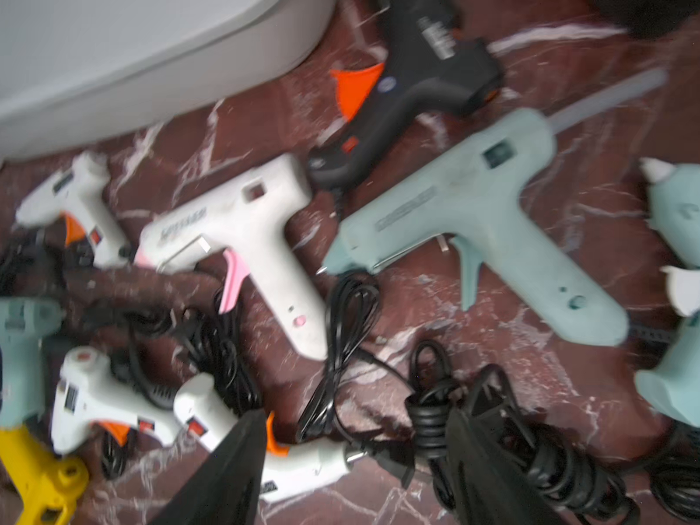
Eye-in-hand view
Pick the nearer of the spot at pixel (68,135) and the spot at pixel (493,370). Return JSON. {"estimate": "spot at pixel (493,370)"}
Pick the nearer of the spot at pixel (646,115) and the spot at pixel (5,404). Return JSON. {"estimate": "spot at pixel (646,115)"}
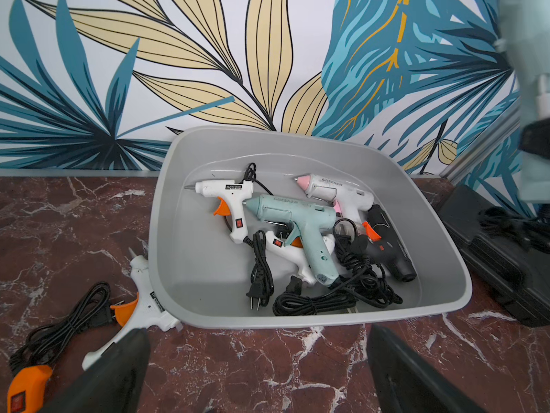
Pick the nearer of the spot at pixel (108,36) and the spot at pixel (86,108). Return JSON. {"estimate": "spot at pixel (108,36)"}
Pick the nearer of the spot at pixel (99,102) and the spot at pixel (475,330). Return JSON. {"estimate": "spot at pixel (99,102)"}
